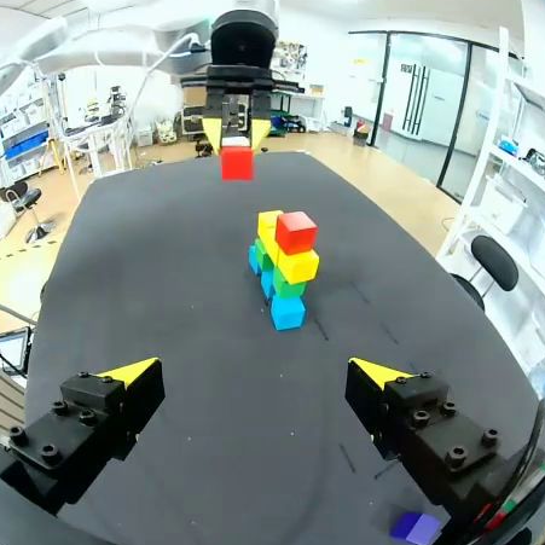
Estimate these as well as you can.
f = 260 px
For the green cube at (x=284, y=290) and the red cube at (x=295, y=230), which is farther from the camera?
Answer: I think the green cube.
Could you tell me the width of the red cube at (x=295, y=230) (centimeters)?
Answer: About 3.9 centimeters.
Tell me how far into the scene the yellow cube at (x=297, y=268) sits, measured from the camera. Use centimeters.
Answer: It's roughly 25.0 centimeters from the lens.
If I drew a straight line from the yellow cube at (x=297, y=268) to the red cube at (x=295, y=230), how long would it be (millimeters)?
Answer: It comes to 40 millimeters.
